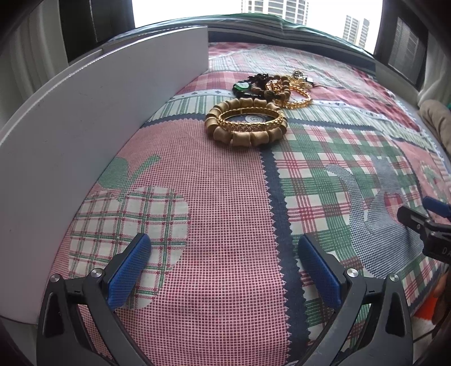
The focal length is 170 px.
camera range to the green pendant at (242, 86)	8.7 inches
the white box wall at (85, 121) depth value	4.2 inches
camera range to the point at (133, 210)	4.8 inches
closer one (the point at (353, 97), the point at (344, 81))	the point at (353, 97)
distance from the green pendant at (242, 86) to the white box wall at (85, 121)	8.1 inches
